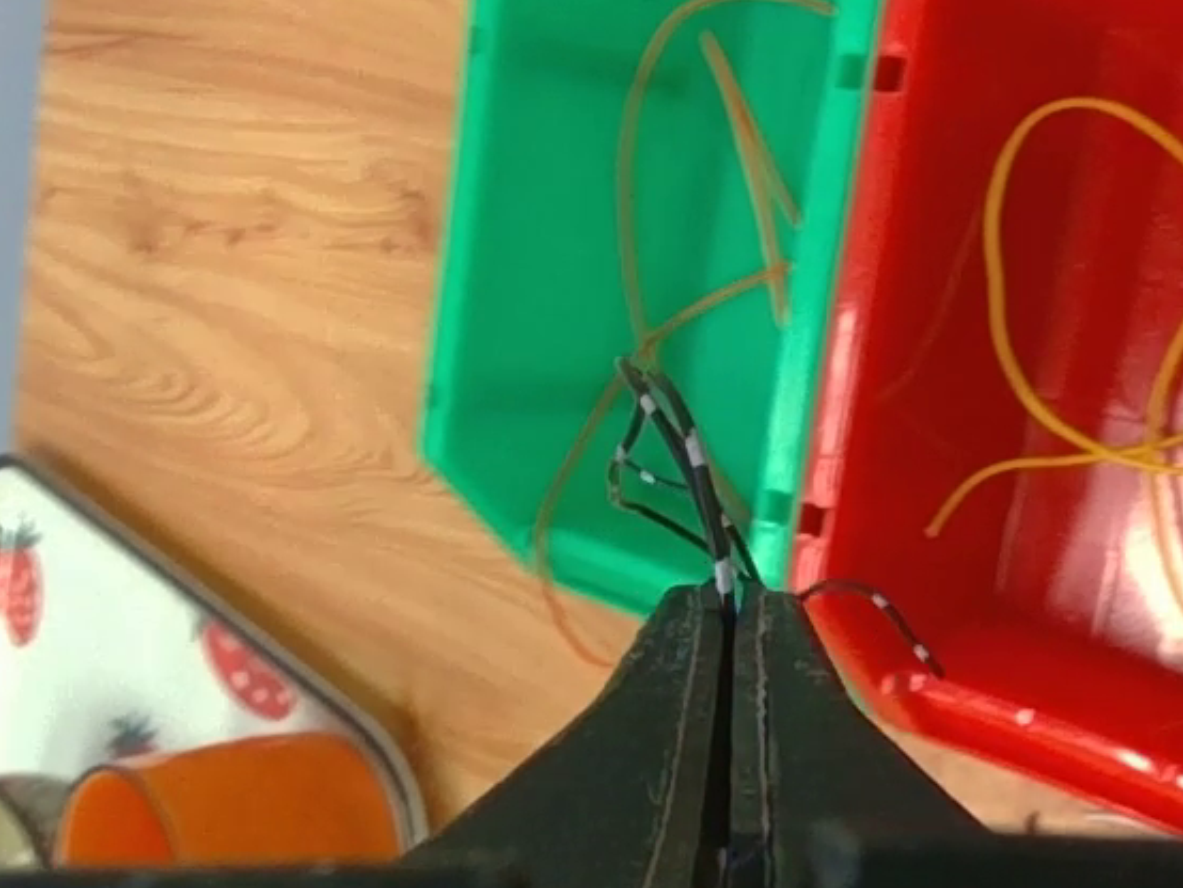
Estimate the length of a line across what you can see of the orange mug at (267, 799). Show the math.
Real span ≈ 10.8 cm
Edge pixels: (64, 809), (389, 794)
Span in pixels = √((389 − 64)² + (809 − 794)²) = 325 px
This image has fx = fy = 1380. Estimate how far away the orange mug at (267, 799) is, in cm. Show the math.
Depth = focal length × real span / span in pixels = 1380 × 10.8 / 325 = 45.9 cm
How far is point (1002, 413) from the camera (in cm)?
31.8
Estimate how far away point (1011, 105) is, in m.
0.29
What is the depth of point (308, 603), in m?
0.53
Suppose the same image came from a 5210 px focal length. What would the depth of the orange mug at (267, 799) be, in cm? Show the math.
Depth = focal length × real span / span in pixels = 5210 × 10.8 / 325 = 173.1 cm
